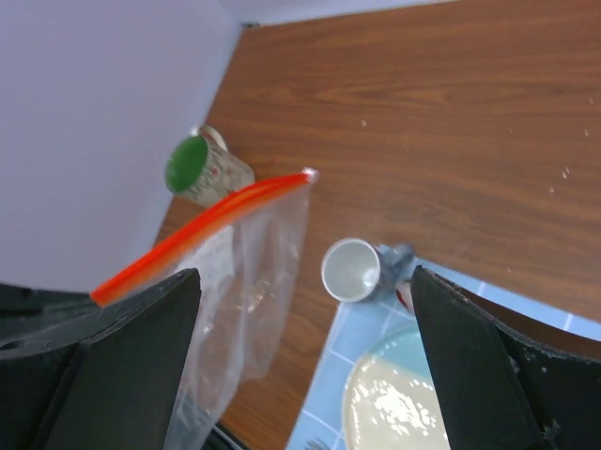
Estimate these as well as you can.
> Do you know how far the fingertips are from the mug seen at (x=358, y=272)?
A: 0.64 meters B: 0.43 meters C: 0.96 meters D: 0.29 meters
D
